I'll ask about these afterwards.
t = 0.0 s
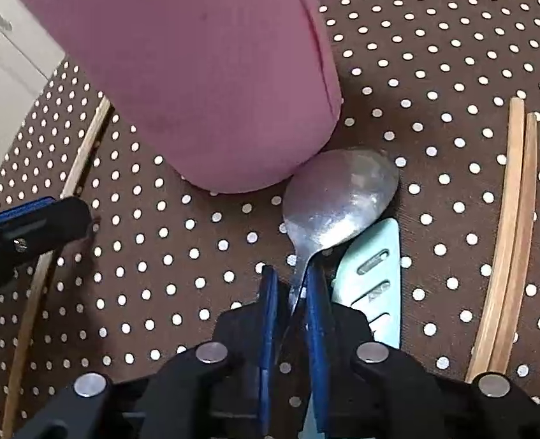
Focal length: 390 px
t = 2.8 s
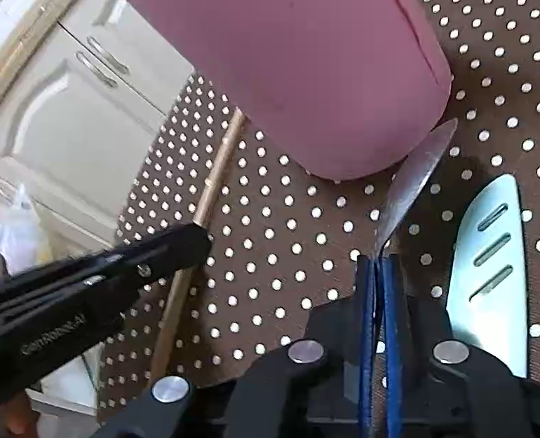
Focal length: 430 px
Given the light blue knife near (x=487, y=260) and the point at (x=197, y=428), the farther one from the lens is the light blue knife near (x=487, y=260).
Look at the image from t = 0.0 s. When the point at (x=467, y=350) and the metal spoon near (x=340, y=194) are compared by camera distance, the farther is the metal spoon near (x=340, y=194).
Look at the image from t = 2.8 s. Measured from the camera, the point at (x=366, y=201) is 0.165 m away.
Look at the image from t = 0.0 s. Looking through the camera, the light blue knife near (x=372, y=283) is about 0.118 m away.
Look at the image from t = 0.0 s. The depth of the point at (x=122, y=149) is 0.173 m.
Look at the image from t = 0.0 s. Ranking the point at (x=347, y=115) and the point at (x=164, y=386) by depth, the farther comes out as the point at (x=347, y=115).
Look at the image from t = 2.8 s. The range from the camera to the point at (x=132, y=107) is 1.051 m.
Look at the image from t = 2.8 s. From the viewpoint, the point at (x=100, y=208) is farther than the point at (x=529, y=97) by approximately 1.051 m.
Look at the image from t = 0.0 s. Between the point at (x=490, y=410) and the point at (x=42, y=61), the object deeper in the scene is the point at (x=42, y=61).
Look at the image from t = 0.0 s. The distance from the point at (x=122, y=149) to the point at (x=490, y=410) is 0.172 m.
